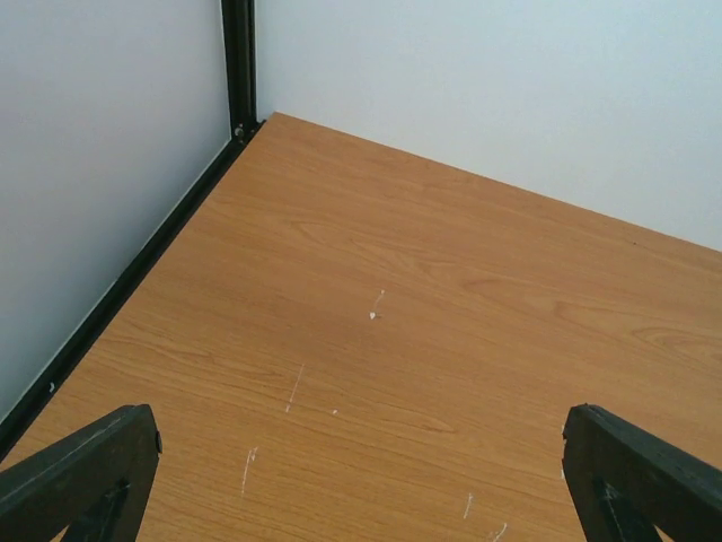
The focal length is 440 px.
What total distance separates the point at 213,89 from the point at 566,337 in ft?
1.690

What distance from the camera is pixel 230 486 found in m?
0.329

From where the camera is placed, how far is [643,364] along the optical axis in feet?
1.520

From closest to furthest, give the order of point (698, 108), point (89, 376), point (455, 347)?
point (89, 376)
point (455, 347)
point (698, 108)

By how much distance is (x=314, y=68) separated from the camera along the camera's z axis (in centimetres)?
57.3

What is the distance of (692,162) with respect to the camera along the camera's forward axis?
52.1 cm

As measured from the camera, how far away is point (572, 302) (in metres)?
0.502

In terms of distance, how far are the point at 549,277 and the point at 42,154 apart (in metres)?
0.514

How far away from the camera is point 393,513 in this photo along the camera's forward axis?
336 mm

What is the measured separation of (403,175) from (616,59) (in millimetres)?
268

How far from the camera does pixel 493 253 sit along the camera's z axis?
52.9 centimetres

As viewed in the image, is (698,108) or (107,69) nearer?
(107,69)

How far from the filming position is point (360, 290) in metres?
0.462

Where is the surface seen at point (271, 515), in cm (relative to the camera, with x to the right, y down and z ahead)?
(-6.3, 17.8, 32.2)

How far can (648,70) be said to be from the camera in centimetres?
46.3

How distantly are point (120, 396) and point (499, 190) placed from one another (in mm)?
511

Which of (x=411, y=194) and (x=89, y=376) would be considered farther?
(x=411, y=194)

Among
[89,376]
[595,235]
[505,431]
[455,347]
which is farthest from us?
[595,235]

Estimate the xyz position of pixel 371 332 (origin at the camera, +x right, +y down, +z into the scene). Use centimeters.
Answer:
(1.5, 5.8, 43.3)

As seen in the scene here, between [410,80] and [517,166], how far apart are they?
0.184 metres

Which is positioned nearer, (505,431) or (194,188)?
(505,431)

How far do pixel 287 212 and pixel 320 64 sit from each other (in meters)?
0.209

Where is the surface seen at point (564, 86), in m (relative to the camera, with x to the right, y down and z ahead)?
(0.237, -0.213, 0.499)
